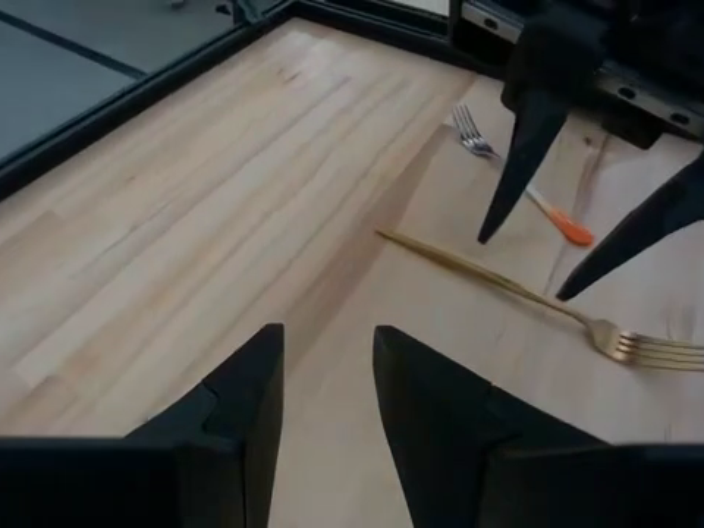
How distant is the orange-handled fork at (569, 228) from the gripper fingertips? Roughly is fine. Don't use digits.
Three hundred forty-one millimetres.
